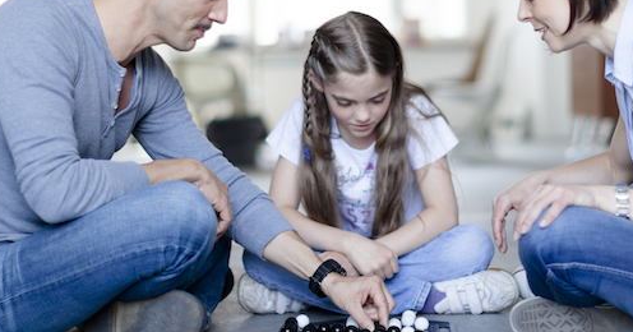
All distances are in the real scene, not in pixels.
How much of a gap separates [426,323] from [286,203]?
46cm

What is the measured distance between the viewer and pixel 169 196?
1.38 m

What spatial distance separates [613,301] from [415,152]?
61cm

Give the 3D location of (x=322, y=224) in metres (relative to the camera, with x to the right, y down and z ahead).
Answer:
(0.01, 0.13, 1.82)

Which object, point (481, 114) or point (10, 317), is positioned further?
point (481, 114)

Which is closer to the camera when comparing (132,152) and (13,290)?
(13,290)

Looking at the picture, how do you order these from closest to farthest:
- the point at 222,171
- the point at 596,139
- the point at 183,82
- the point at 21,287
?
the point at 21,287, the point at 222,171, the point at 596,139, the point at 183,82

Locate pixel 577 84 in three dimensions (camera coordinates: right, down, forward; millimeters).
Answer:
(1936, -600, 6071)

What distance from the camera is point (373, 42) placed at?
1.70 m

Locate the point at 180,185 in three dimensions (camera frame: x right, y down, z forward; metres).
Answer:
(-0.22, 0.03, 1.40)

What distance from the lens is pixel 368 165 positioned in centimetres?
186

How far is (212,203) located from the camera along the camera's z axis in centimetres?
152

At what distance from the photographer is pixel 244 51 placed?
6588mm

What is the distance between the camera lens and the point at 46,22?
4.61 feet

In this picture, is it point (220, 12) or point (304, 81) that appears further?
point (304, 81)

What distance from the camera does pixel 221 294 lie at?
177 centimetres

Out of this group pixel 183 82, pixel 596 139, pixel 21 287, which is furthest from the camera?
pixel 183 82

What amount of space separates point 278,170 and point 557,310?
71 centimetres

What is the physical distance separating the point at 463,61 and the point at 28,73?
7.51 m

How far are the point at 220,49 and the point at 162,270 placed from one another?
518cm

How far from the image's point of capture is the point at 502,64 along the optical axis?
18.5 feet

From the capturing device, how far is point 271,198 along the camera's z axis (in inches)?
71.2

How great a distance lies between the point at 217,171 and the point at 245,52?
198 inches
